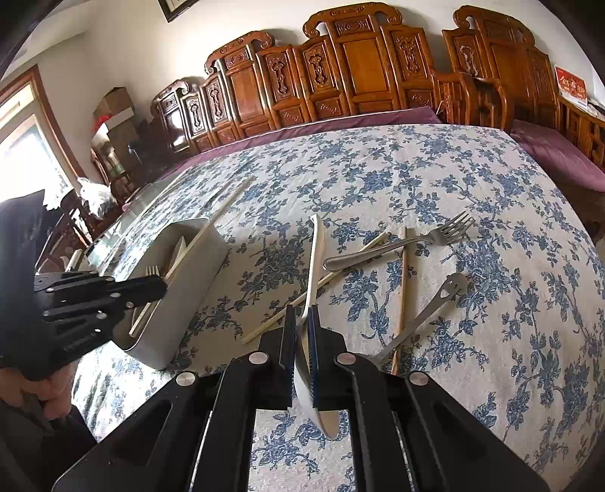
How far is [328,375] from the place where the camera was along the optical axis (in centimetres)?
7.4

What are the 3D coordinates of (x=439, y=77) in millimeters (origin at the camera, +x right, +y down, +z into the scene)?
(574, -737, 623)

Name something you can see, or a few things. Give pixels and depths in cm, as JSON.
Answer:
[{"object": "long white plastic spoon", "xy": [314, 261], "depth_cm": 15.3}]

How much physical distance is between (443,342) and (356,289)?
0.098 meters

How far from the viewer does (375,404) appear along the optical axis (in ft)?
0.182

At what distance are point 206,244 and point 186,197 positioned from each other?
0.367 metres

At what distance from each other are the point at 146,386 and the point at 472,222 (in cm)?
44.0

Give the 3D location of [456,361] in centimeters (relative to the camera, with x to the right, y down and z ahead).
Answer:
(12.3, 8.4, 14.0)

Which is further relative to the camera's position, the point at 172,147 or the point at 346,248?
the point at 172,147

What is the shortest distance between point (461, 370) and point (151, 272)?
404mm

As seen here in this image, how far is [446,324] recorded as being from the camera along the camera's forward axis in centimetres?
16.5

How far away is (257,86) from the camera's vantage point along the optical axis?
108.6 centimetres

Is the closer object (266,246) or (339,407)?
(339,407)

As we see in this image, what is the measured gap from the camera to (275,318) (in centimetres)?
22.1

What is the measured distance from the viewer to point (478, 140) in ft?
1.147

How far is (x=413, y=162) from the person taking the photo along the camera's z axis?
1.142ft

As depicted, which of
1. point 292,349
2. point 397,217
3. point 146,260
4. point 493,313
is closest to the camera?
point 292,349

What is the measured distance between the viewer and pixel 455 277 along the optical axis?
185mm
